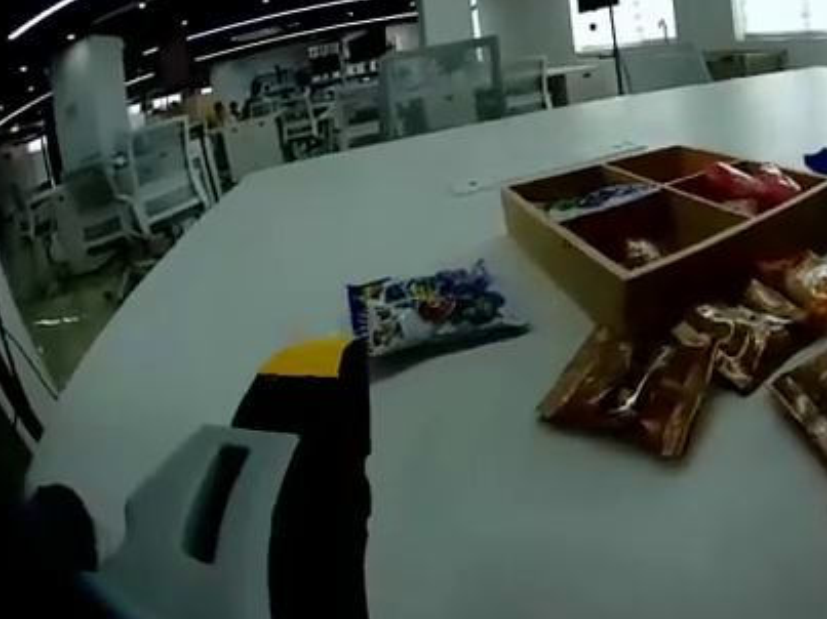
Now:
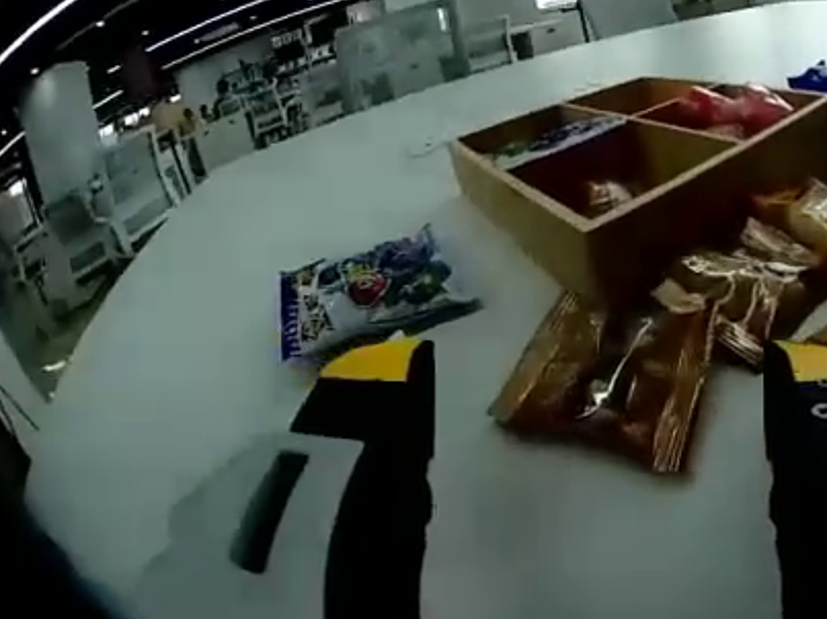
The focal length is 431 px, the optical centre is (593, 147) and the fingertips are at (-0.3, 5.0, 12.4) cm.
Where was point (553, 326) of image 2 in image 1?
[590, 350]
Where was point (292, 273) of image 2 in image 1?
[359, 287]
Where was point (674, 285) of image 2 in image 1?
[687, 326]
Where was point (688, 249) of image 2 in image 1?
[702, 299]
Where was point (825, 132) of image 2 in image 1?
out of view
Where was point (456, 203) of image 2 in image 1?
[503, 242]
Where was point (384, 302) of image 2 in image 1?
[449, 320]
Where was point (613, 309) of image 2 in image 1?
[638, 340]
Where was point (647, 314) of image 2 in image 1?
[665, 345]
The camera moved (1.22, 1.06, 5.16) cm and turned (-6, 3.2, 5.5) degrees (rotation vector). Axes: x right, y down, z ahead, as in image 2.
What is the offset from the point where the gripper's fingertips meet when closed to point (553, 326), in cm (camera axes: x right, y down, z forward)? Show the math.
In image 1: (590, 350)
Lens distortion: too large to triangulate
Depth by eye ≈ 15.5 cm
Right of the camera ≈ -1.6 cm
Down from the camera ≈ 6.9 cm
From the fingertips = (right, down, depth) − fingertips = (-1.6, 6.9, 15.5) − (-0.3, 5.0, 12.4) = (-1.3, 1.9, 3.1) cm
Between the fingers? no
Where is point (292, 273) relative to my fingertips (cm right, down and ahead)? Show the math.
In image 1: (359, 287)
Lens distortion: too large to triangulate
Depth by eye ≈ 20.6 cm
Right of the camera ≈ -18.3 cm
Down from the camera ≈ 7.7 cm
From the fingertips = (right, down, depth) − fingertips = (-18.3, 7.7, 20.6) − (-0.3, 5.0, 12.4) = (-18.0, 2.7, 8.2) cm
Between the fingers? no
